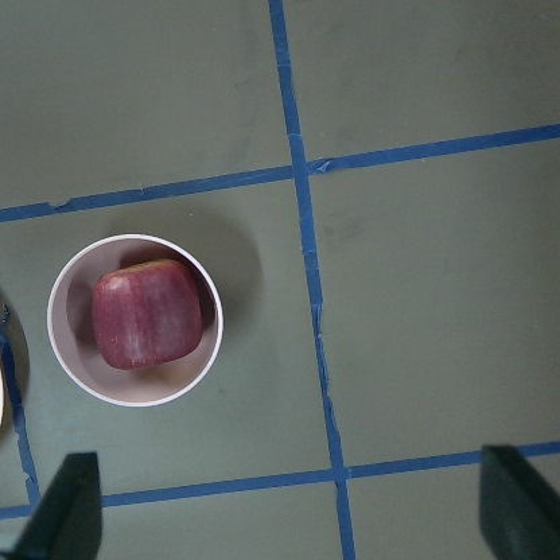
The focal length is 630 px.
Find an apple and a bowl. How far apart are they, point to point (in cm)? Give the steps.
Apple: pixel (146, 303), depth: about 40.8 cm
Bowl: pixel (160, 384), depth: about 44.0 cm
Offset in the image plane: about 6.0 cm
Depth offset = 44.0 - 40.8 = 3.2 cm
Distance = sqrt(offset in the image plane^2 + depth offset^2) = sqrt(6.0^2 + 3.2^2) = 6.8 cm
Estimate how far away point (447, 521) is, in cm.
48.4
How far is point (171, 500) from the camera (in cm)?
49.4
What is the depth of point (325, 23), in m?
0.441
